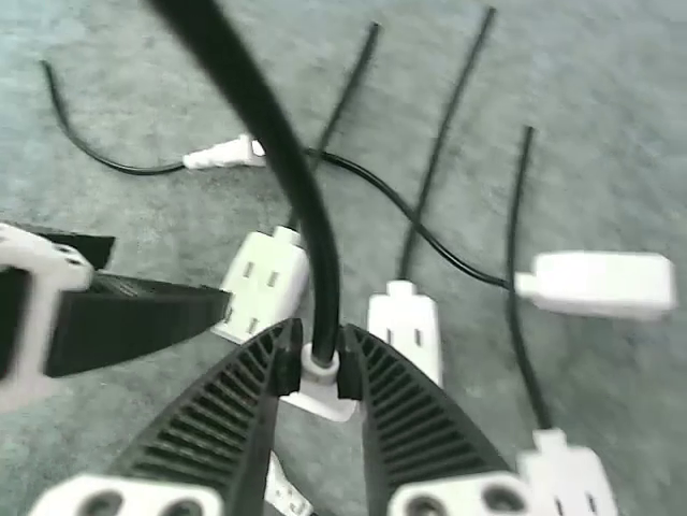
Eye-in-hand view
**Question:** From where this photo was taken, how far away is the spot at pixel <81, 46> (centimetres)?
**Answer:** Depth: 28.8 centimetres.

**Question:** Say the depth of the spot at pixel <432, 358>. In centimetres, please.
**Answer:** Depth: 19.7 centimetres.

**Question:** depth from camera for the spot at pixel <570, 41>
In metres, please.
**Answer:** 0.251 metres or so.

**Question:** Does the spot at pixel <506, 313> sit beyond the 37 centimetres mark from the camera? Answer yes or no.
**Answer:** no

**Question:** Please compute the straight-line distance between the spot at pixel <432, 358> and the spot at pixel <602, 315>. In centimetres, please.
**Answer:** Around 7.2 centimetres.

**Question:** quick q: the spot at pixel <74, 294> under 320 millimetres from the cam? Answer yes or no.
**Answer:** yes

